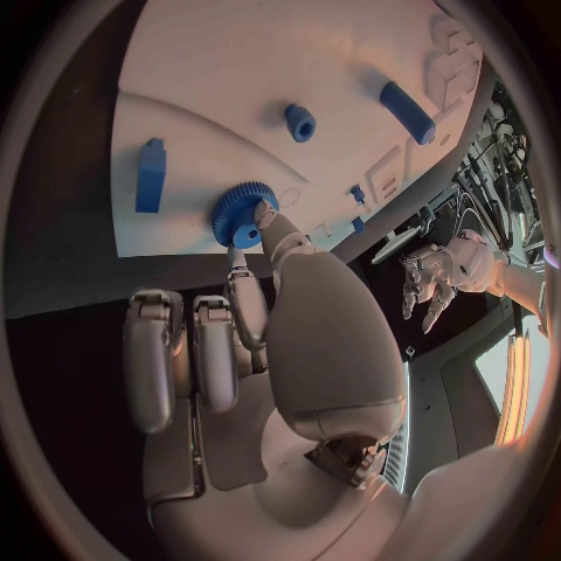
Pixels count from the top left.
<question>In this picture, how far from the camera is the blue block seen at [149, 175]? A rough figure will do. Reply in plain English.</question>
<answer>In this image, the depth of the blue block seen at [149, 175] is roughly 5cm.</answer>
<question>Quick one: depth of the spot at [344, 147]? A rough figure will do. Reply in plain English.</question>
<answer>The spot at [344, 147] appears at a camera distance of 10cm.</answer>
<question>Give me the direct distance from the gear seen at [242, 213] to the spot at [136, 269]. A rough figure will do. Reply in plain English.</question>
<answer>From the gear seen at [242, 213] to the spot at [136, 269] it is 12cm.</answer>
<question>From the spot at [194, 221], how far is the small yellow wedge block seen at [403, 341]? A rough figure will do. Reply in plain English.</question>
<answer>I don't see a small yellow wedge block.</answer>
